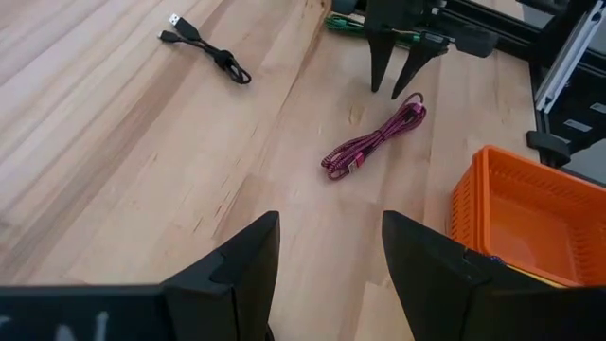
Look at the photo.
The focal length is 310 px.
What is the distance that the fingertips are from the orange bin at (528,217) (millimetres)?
about 319 mm
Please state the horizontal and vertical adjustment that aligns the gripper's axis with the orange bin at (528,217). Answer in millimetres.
right 230 mm, down 101 mm
